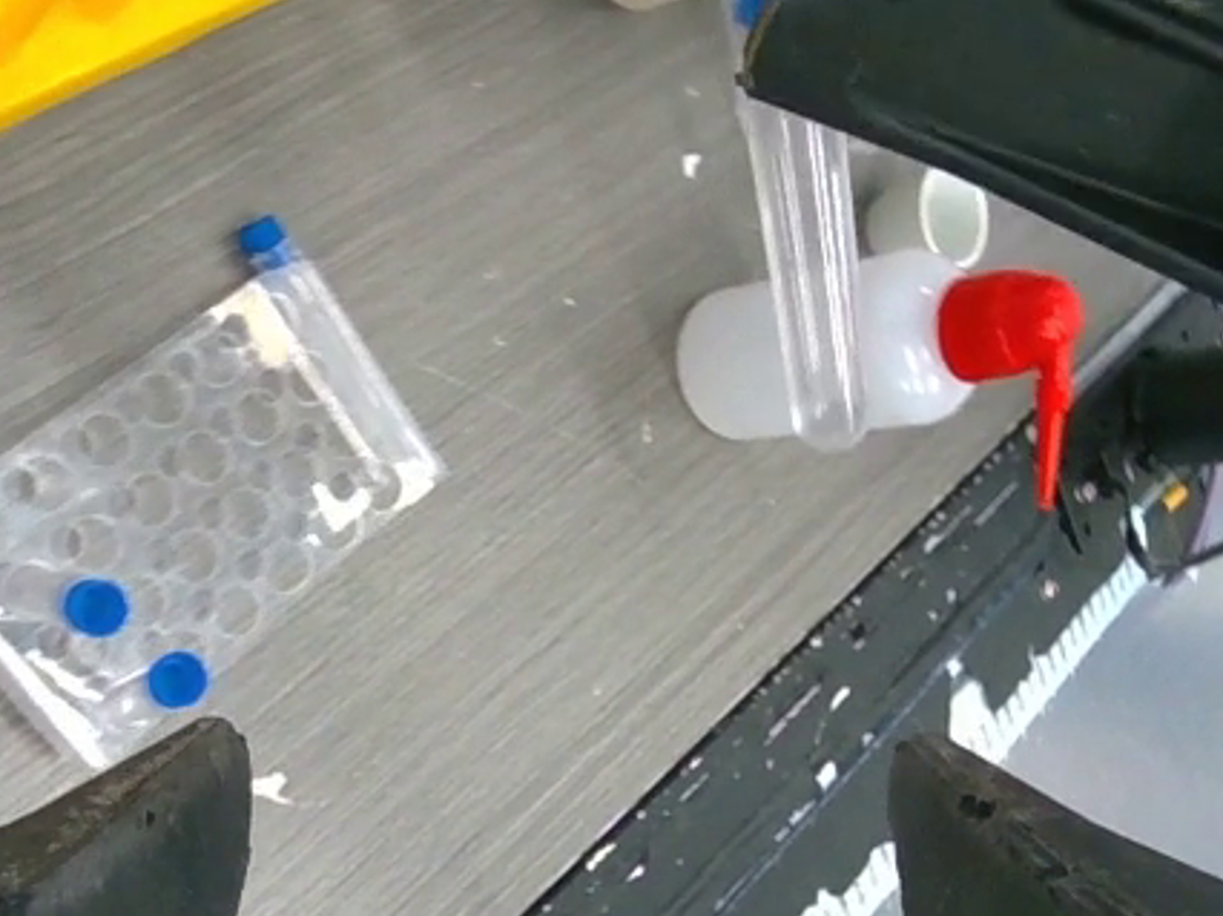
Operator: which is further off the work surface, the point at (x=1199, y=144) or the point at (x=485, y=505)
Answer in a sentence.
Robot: The point at (x=1199, y=144) is higher.
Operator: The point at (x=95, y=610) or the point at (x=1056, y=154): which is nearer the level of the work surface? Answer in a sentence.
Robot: It's the point at (x=95, y=610).
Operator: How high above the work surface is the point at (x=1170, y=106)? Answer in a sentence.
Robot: Its height is 29 cm.
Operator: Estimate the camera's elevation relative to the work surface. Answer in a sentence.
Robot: The camera is at 36 cm.
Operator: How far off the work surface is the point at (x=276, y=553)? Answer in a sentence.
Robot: It's 2 cm up.
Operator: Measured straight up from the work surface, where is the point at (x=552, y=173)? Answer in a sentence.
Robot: It's 0 cm up.
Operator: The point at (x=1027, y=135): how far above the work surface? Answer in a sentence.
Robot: It's 27 cm up.
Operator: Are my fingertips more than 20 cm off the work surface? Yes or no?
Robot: yes
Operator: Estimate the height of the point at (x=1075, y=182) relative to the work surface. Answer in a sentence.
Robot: It's 27 cm up.
